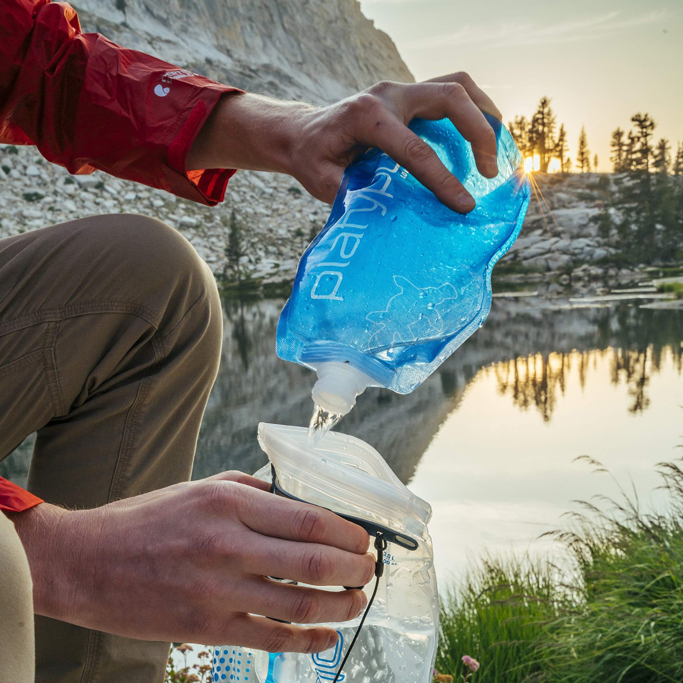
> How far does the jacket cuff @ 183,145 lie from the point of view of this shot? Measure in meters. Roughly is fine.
0.70 m
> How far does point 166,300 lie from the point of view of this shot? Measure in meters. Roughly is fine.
0.66 m
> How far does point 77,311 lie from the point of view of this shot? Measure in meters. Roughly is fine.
0.64 m
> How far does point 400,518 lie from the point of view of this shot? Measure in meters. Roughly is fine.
0.52 m
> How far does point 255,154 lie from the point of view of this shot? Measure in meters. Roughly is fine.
0.70 m
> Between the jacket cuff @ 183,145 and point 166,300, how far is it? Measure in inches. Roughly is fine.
5 in
